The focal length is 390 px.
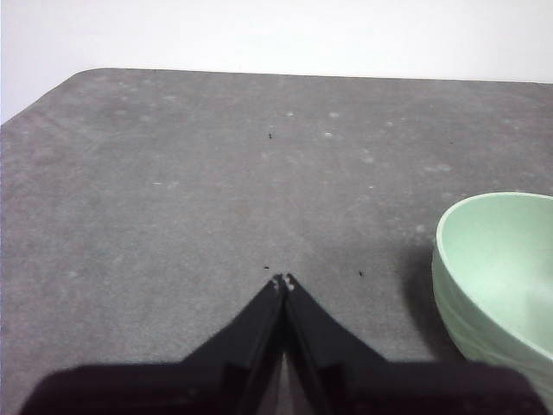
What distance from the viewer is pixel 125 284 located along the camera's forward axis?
0.286 m

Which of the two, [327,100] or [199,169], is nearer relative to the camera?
[199,169]

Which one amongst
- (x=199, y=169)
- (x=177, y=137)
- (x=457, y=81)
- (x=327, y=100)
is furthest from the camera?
(x=457, y=81)

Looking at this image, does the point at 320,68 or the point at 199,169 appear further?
the point at 320,68

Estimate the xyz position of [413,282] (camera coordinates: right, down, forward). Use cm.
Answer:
(10.0, 5.7, 30.2)

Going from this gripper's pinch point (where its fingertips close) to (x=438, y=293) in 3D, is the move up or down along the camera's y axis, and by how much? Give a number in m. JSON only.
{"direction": "down", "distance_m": 0.022}

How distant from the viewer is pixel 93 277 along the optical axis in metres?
0.290

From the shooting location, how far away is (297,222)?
14.15 inches

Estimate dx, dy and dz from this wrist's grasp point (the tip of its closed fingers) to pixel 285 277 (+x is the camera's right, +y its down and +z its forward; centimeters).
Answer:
(0.2, 2.6, 16.4)

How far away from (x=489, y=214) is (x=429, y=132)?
30.6 cm

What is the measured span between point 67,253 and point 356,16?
0.628 metres

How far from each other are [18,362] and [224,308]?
12.4cm

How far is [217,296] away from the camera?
0.281 meters

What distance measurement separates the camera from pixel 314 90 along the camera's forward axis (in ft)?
2.265

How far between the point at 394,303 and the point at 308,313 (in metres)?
0.200

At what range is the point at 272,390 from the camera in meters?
0.105

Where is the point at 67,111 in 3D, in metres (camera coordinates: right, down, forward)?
(-0.304, -0.136, 0.558)

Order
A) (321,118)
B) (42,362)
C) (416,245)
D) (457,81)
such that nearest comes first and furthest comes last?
(42,362)
(416,245)
(321,118)
(457,81)

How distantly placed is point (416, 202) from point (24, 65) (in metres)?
0.728

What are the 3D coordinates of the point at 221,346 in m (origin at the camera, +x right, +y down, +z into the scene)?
(-0.013, 0.030, 0.085)

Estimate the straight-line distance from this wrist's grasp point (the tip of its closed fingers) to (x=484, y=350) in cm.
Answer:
12.5

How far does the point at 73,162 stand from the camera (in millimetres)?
435

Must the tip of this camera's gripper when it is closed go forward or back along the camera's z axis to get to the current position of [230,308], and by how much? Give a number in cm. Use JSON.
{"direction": "forward", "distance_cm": 13.9}

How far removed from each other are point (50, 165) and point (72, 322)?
239mm

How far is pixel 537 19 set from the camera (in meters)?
0.716

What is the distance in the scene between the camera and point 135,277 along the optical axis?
292 mm

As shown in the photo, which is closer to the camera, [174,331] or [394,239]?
[174,331]
